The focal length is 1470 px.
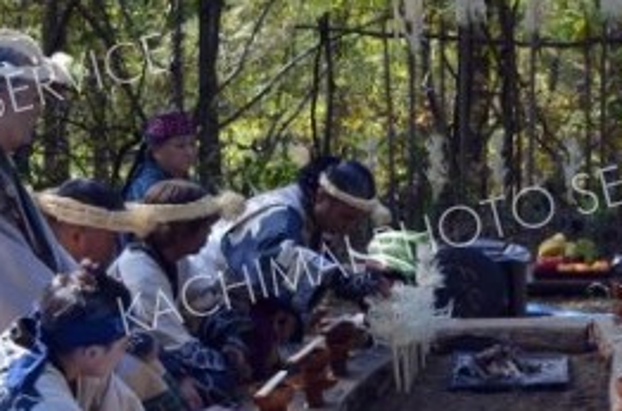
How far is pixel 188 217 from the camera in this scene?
489cm

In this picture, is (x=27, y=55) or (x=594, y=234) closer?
(x=27, y=55)

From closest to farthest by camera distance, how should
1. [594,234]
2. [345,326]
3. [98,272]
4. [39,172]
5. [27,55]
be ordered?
[98,272]
[27,55]
[345,326]
[594,234]
[39,172]

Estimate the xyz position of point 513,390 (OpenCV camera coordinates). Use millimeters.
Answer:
(746, 683, 5345)

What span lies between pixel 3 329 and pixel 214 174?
5.30 metres

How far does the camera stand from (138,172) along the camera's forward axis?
19.5 ft

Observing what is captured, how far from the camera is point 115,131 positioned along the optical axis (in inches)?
400

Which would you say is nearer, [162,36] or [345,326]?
[345,326]

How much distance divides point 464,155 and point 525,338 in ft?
6.69

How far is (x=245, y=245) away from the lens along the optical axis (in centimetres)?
560

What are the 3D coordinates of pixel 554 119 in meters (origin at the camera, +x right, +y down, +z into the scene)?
(2.06, -0.73, 12.33)

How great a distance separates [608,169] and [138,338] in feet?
14.5

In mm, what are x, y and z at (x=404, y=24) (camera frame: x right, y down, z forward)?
(505, -969, 7904)

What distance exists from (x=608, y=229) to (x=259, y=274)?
3.56 metres

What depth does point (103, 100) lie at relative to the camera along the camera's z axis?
388 inches

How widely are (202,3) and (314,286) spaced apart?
11.6 feet

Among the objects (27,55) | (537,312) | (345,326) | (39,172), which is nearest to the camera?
(27,55)

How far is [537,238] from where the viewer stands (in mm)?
8426

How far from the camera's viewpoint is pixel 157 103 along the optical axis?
1159 cm

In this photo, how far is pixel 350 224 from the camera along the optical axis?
5.66 meters

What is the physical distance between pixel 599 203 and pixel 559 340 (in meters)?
2.64

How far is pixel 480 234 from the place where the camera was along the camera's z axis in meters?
8.27

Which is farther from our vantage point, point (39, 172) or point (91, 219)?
point (39, 172)
